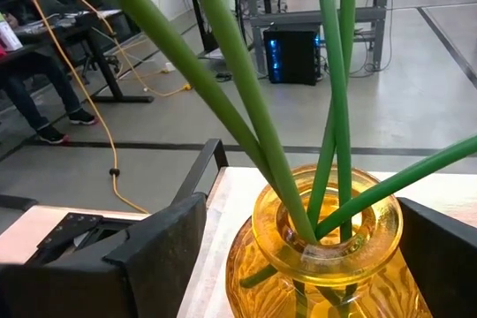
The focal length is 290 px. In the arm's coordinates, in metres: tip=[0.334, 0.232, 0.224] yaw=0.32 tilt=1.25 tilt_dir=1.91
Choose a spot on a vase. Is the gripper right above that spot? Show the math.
Vase: pixel (294, 278)
Spot straight below the gripper: (303, 211)
Offset right in the image ~ -0.005 m
Offset up in the image ~ -0.030 m
Image right, in the arm's axes = (cos(yaw), sin(yaw)) = (cos(0.32), sin(0.32)) = (0.949, 0.315)
Image up, in the arm's axes = (-sin(yaw), cos(yaw)) = (-0.315, 0.949)
Move = offset right * image right + offset up * image up = -0.005 * (0.949, 0.315) + (-0.030) * (-0.315, 0.949) = (0.005, -0.030) m
Goal = tip + move = (0.334, 0.232) + (0.005, -0.030) = (0.339, 0.202) m
Length of the move = sqrt(0.005**2 + (-0.030)**2) = 0.030 m
Lined up (within 0.02 m)? 0.030 >= 0.02, so no
